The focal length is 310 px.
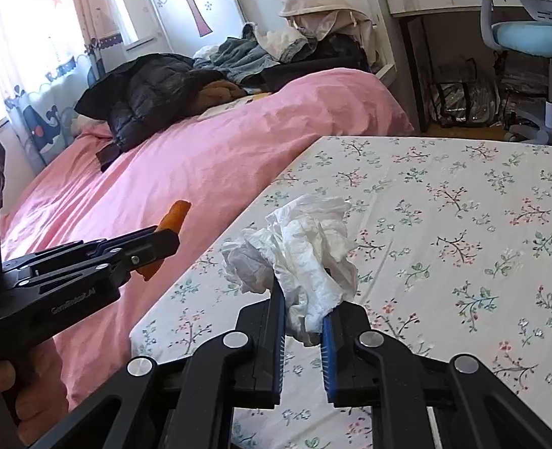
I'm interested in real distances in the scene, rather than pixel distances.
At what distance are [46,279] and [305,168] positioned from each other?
17.64 inches

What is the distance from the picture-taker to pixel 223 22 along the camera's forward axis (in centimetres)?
128.1

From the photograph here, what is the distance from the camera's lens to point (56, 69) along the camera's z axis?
3.605 feet

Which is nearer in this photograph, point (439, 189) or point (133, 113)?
point (439, 189)

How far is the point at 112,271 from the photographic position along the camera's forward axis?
0.145 m

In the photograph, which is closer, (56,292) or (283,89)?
(56,292)

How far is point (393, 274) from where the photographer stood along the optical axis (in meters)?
0.298

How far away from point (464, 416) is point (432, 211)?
1.110 feet

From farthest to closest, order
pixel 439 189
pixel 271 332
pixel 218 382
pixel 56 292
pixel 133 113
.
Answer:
1. pixel 133 113
2. pixel 439 189
3. pixel 56 292
4. pixel 271 332
5. pixel 218 382

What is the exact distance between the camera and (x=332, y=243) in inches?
4.42

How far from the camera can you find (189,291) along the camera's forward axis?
38.1 cm

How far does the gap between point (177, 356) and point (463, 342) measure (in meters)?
0.278

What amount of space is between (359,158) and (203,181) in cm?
26.6

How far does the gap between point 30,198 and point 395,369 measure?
1377mm

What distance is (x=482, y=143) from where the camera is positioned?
391 mm

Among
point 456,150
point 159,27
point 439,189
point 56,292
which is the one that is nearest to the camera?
point 56,292

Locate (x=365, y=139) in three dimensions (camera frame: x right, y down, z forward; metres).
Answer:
(0.159, -0.151, 0.528)

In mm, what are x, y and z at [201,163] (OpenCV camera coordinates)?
(-141, -113, 566)

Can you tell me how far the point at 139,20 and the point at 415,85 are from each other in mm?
1570

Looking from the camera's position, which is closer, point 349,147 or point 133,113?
point 349,147

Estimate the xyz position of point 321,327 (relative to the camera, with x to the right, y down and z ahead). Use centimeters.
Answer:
(1.3, 3.0, 8.7)

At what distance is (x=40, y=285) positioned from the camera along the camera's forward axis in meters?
0.122

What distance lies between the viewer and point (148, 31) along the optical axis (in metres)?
1.476
